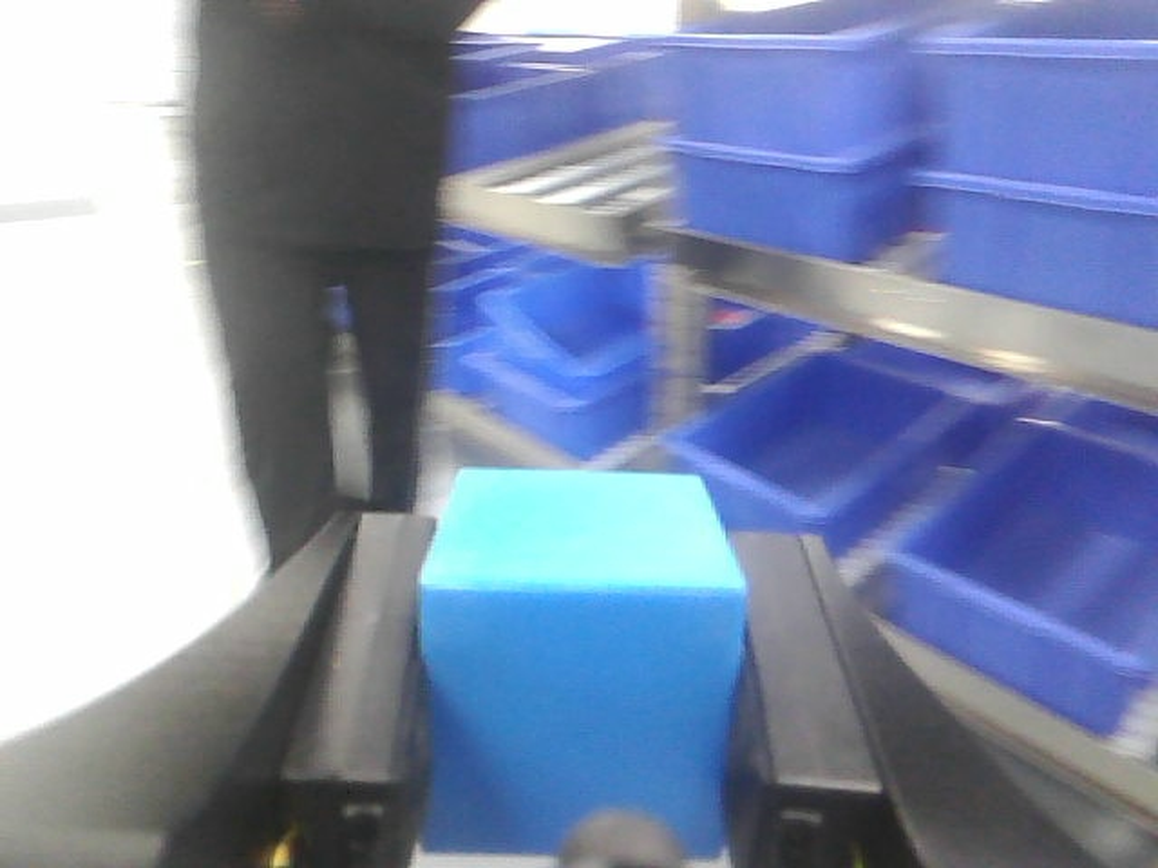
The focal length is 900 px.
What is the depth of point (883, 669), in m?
0.090
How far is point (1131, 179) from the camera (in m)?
0.935
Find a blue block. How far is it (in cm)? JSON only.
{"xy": [585, 592], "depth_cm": 9.2}
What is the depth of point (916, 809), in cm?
7.0
